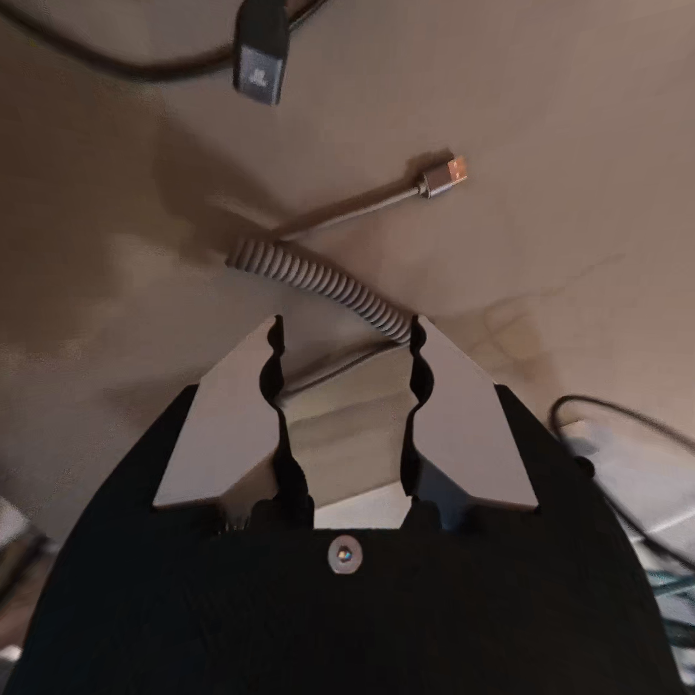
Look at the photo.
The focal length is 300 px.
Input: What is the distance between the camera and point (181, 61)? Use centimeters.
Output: 13.9cm from the camera.
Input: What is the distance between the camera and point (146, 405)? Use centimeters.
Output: About 17.6cm.
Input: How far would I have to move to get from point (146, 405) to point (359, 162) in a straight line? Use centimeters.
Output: 18.5cm or so.
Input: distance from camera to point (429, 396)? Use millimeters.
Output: It's 94mm away.
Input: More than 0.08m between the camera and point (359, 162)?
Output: yes
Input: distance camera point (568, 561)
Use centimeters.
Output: About 5.3cm.
